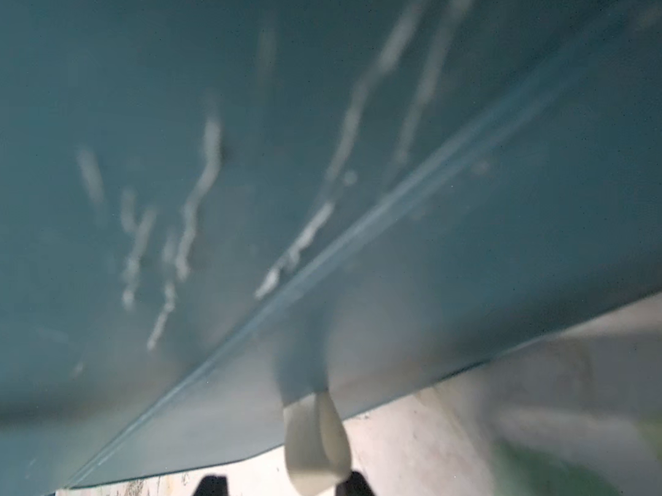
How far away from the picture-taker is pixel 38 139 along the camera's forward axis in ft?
0.083

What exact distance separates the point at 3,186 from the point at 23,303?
14 millimetres

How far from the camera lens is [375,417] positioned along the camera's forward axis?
134 millimetres

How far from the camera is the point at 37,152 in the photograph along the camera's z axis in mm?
26

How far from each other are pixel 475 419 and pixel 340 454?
39 mm

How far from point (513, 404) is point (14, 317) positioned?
0.104 m

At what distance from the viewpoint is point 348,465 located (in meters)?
0.092

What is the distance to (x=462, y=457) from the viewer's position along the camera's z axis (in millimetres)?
113

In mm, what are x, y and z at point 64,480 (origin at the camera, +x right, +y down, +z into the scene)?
(-72, 59, 102)

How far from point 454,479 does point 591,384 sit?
0.134ft

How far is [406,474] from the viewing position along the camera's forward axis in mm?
124

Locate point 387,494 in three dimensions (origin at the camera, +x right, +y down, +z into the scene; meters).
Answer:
(0.016, 0.069, 0.127)

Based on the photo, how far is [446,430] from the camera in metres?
0.117

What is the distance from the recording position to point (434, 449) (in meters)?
0.118

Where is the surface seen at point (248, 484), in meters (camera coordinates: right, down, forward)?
(-0.037, 0.098, 0.180)

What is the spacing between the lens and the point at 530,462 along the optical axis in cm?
10.1
